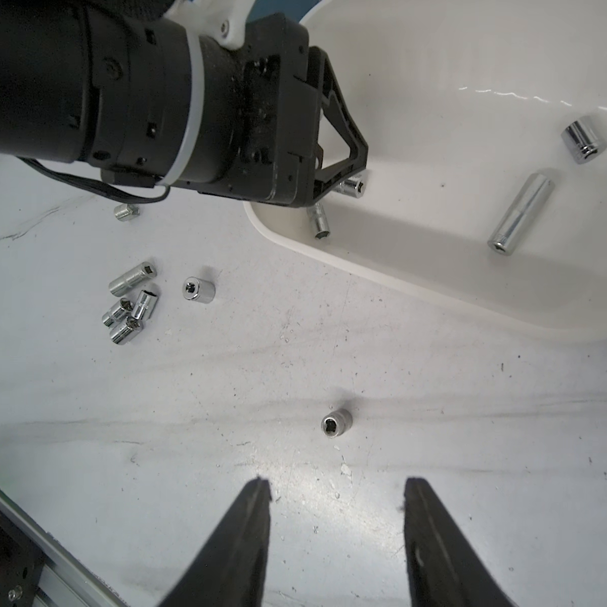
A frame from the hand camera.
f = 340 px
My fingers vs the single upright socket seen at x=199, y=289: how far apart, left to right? 12.3 centimeters left
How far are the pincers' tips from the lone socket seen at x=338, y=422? About 14.0 centimeters
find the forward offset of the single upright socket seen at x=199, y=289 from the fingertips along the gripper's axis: About 20.8 centimeters
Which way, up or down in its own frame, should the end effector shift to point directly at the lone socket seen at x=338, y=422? Down
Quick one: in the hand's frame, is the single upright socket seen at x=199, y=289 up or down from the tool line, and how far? 3.4 centimeters down
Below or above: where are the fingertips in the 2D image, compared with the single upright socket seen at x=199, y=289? Below
